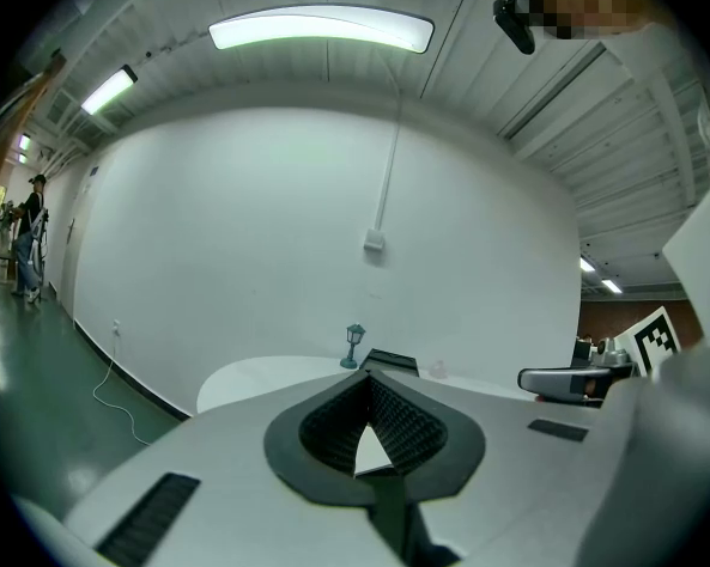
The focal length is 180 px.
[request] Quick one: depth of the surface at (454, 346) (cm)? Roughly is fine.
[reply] 86 centimetres
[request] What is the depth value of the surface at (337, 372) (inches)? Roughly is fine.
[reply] 26 inches
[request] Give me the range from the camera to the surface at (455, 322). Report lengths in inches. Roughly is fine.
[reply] 34 inches
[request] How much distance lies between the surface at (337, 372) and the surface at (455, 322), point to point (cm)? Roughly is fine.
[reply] 66 centimetres
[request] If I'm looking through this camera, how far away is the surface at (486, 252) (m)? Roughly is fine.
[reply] 0.90 metres
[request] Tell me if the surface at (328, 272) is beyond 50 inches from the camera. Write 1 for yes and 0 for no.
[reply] 0
